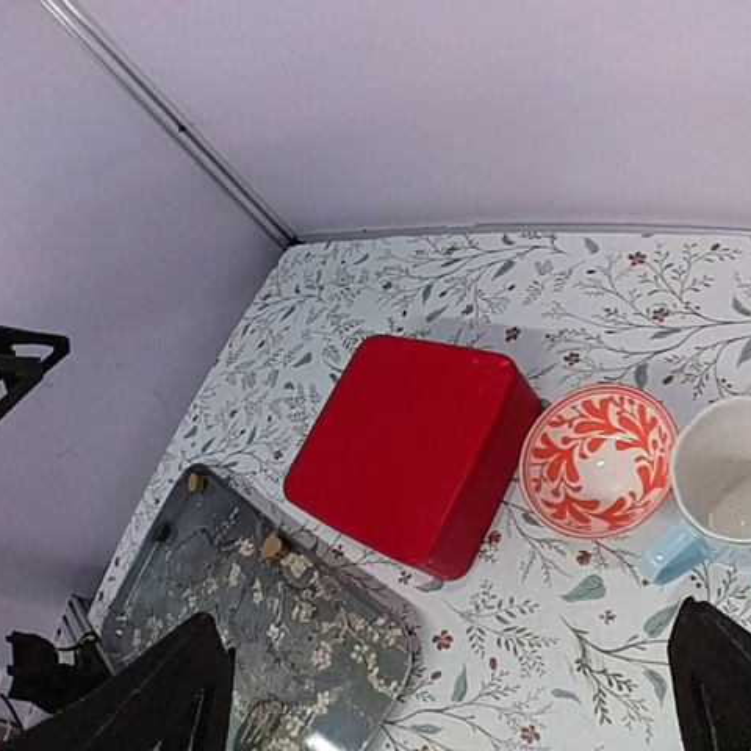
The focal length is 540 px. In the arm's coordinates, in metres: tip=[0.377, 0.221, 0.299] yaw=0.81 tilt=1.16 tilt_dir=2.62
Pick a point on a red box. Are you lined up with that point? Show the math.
Red box: pixel (407, 457)
Spot straight below the gripper: (657, 683)
Offset right in the picture ≈ -0.154 m
Offset up in the picture ≈ 0.189 m
Picture right, in the arm's axes = (cos(yaw), sin(yaw)) = (cos(0.81), sin(0.81)) = (0.689, 0.724)
Picture up, in the arm's axes = (-sin(yaw), cos(yaw)) = (-0.724, 0.689)
Move = offset right × picture right + offset up × picture up = -0.154 × (0.689, 0.724) + 0.189 × (-0.724, 0.689) = (-0.243, 0.019) m
Goal = tip + move = (0.377, 0.221) + (-0.243, 0.019) = (0.134, 0.240) m
Length of the move = √((-0.243)² + 0.019²) = 0.244 m
Lined up (within 0.02 m)? 0.244 ≥ 0.02, so no
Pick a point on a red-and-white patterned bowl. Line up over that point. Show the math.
Red-and-white patterned bowl: pixel (595, 454)
Spot straight below the gripper: (657, 683)
Offset right in the picture ≈ -0.016 m
Offset up in the picture ≈ 0.175 m
Picture right, in the arm's axes = (cos(yaw), sin(yaw)) = (cos(0.81), sin(0.81)) = (0.689, 0.724)
Picture up, in the arm's axes = (-sin(yaw), cos(yaw)) = (-0.724, 0.689)
Move = offset right × picture right + offset up × picture up = -0.016 × (0.689, 0.724) + 0.175 × (-0.724, 0.689) = (-0.138, 0.109) m
Goal = tip + move = (0.377, 0.221) + (-0.138, 0.109) = (0.239, 0.330) m
Length of the move = √((-0.138)² + 0.109²) = 0.176 m
Lined up before the move (within 0.02 m)? 0.176 ≥ 0.02, so no
